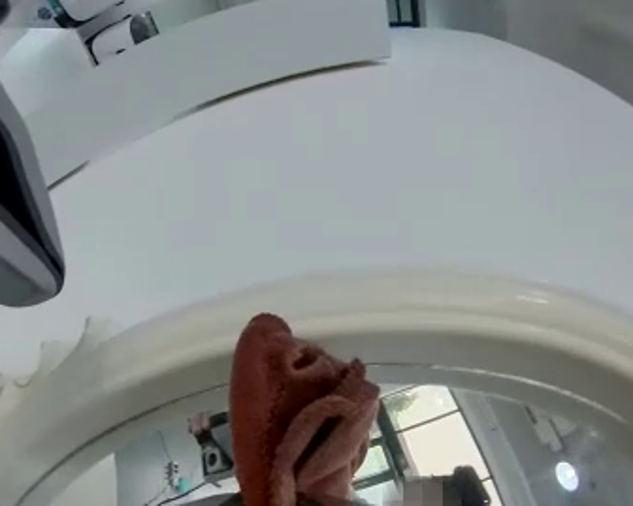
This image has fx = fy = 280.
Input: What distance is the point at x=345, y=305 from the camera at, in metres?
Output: Around 0.146 metres.
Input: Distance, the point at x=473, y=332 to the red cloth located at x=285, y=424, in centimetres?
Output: Around 9.7 centimetres, point to point.
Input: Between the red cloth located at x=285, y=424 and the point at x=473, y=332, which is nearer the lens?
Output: Looks like the red cloth located at x=285, y=424.
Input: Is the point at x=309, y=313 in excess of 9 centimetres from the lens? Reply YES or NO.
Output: YES
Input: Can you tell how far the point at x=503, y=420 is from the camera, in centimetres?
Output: Close to 456.7 centimetres.
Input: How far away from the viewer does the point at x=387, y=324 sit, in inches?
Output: Estimated at 5.3 inches.
